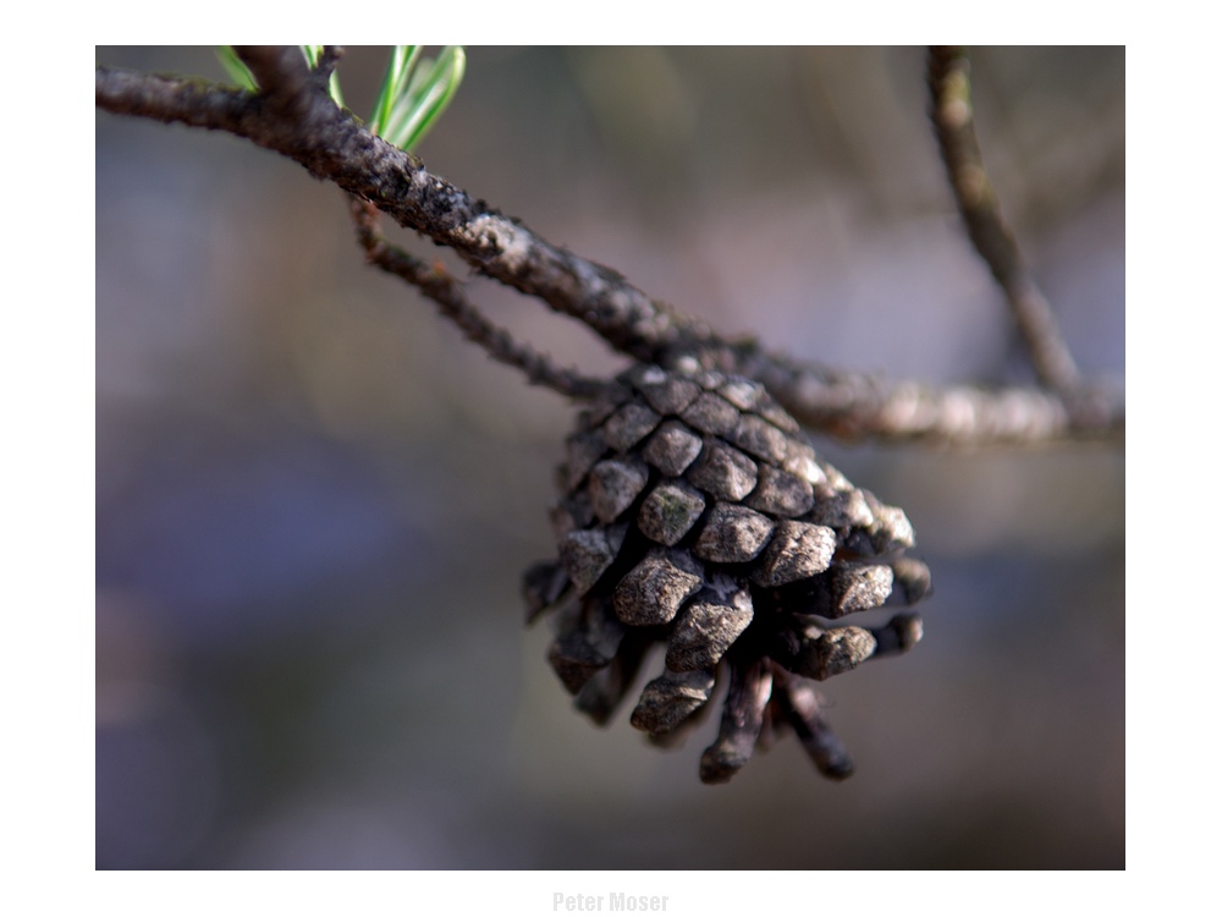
Could a parallel gripper set to 20 mm close around the pine cone at 715,564? (Y/N)
Answer:
N.
